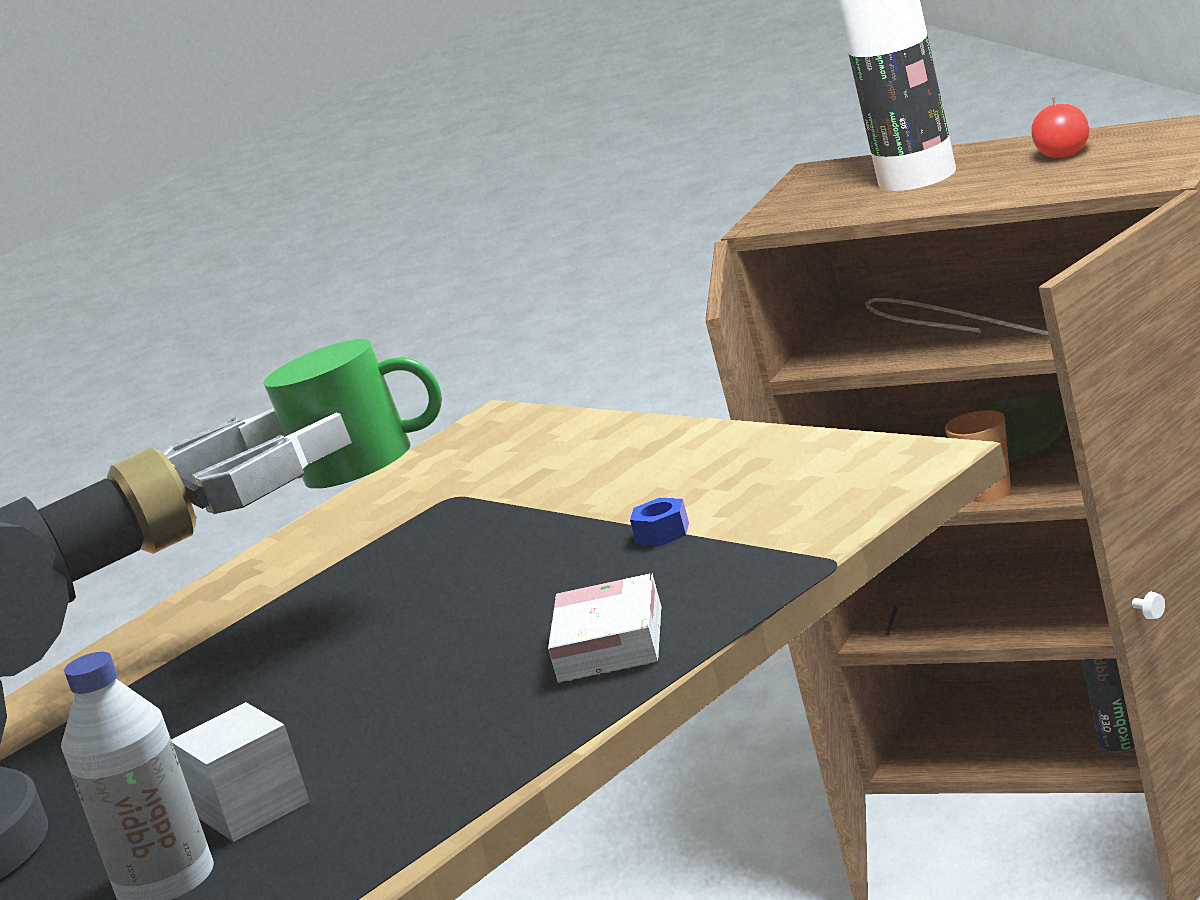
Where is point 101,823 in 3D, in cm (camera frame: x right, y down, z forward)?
(-30.9, 23.2, 170.8)

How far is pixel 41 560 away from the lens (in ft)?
6.304

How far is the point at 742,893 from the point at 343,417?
1.307m

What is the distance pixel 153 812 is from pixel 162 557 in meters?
2.957

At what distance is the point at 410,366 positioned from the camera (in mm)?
2027

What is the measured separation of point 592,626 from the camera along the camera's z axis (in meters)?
1.874

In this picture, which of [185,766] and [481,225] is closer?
[185,766]

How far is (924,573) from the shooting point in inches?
132.13

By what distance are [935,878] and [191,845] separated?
150.0 cm

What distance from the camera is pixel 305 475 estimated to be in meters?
2.034

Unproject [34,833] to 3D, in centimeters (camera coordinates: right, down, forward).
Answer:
(-37.5, 25.5, 183.0)

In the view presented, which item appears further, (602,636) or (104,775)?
(602,636)

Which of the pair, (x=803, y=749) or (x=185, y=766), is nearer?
(x=185, y=766)

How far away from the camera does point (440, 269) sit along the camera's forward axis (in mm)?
5788

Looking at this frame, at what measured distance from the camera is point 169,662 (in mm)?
2077

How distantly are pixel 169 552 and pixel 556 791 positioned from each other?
117.06 inches

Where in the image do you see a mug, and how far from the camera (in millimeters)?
[358,403], 2006 millimeters

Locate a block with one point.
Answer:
(240, 771)

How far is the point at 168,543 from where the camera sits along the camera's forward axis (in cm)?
198.2
